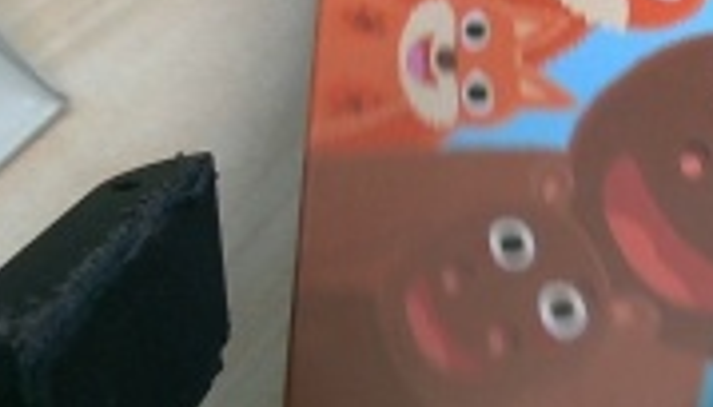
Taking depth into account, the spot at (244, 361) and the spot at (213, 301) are 50 mm apart.
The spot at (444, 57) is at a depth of 97 mm.
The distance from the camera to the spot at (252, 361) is 138 mm.
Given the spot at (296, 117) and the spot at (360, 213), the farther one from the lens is the spot at (296, 117).
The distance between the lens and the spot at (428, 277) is 88 mm.
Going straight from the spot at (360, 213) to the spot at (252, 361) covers 55 mm.
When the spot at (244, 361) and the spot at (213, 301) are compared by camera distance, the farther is the spot at (244, 361).
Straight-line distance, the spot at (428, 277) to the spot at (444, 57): 26 mm.
